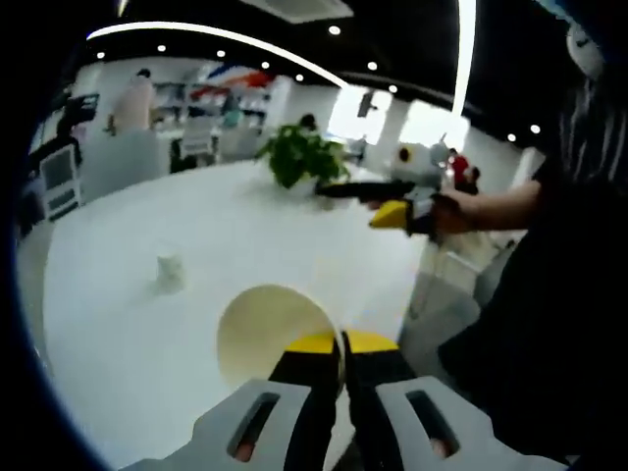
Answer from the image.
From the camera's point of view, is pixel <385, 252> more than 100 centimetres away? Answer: Nope
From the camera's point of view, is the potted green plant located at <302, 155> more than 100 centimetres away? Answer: Nope
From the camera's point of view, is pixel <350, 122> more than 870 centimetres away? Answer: Nope
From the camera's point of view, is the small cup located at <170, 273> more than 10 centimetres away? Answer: Yep
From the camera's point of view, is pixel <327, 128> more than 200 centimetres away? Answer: Yep
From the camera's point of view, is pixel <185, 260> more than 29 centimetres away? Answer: Yep
